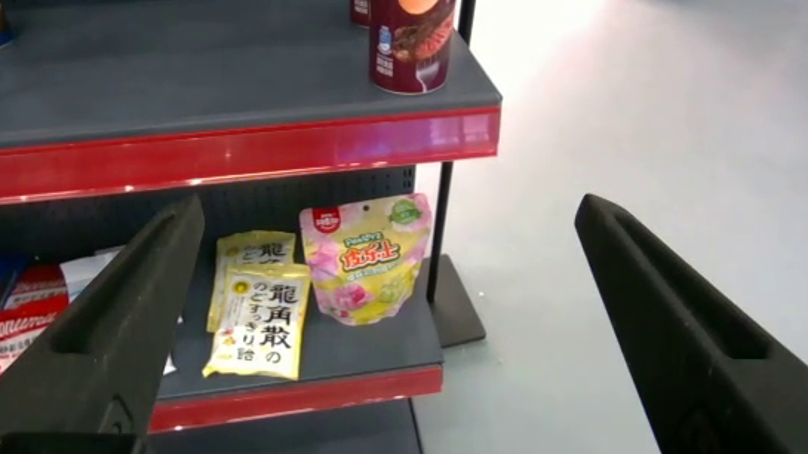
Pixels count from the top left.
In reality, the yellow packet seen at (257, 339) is 12.1 centimeters wide.
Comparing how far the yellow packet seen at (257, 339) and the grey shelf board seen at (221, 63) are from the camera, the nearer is the grey shelf board.
